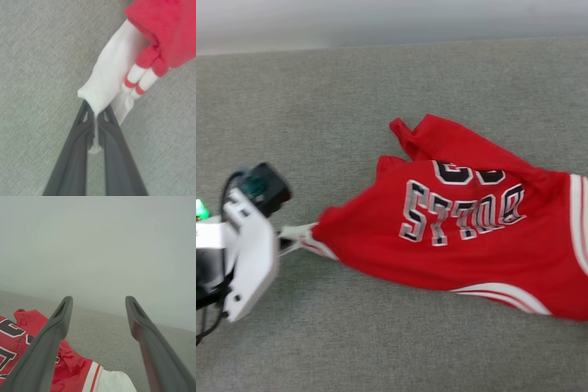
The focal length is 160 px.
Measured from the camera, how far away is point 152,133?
15.8 centimetres

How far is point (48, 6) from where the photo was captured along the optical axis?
16.2cm

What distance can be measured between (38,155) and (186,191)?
0.512ft

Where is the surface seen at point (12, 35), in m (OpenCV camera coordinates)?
(-0.090, -0.067, 0.165)

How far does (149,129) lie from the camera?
0.158 meters

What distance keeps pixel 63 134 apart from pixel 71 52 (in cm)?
8.3

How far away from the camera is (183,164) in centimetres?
16.1

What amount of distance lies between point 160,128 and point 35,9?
179 millimetres

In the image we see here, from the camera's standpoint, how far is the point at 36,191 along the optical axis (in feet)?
0.539

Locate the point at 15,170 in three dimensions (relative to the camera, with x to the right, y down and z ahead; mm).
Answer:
(-84, 74, 165)

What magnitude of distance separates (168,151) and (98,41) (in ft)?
0.430

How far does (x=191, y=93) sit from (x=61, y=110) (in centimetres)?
13.1

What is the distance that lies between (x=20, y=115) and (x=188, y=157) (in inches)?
6.97

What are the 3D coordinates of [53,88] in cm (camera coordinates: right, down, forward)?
(-4.4, -1.0, 16.1)

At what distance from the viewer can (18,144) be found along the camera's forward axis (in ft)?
0.539

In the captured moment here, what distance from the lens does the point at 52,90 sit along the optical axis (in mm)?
161

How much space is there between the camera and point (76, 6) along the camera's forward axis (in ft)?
0.521

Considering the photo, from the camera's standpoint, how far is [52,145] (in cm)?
16.2
